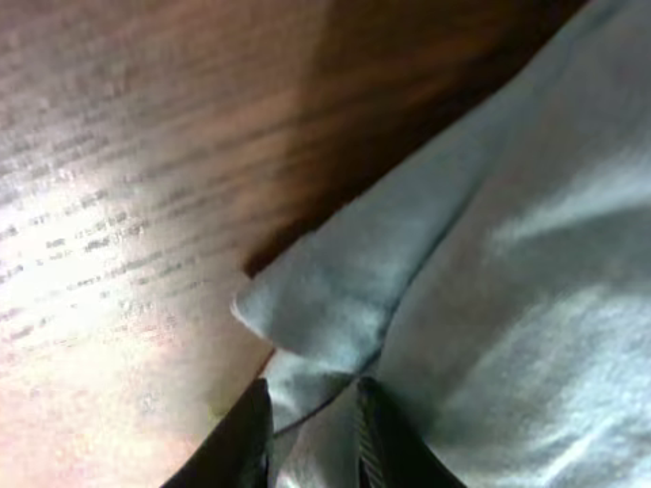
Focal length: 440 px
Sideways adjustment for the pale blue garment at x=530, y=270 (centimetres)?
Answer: Right: 3.4 centimetres
